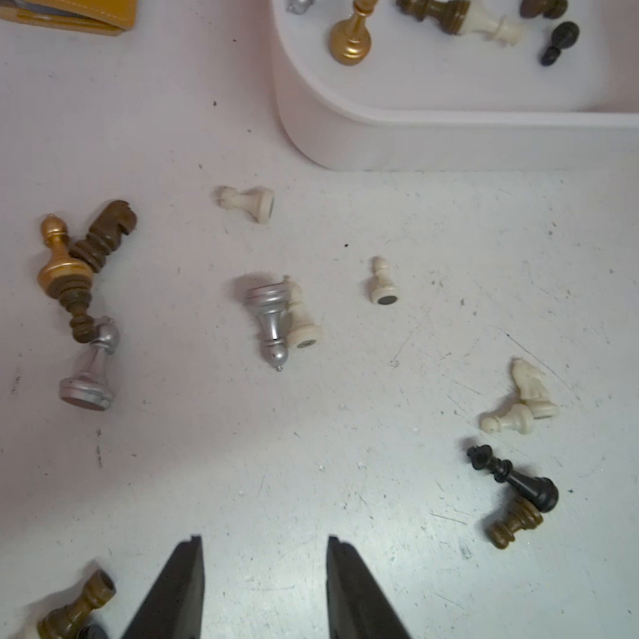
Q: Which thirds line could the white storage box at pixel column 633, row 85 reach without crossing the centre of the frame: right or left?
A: right
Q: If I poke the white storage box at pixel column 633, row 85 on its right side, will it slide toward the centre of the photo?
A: yes
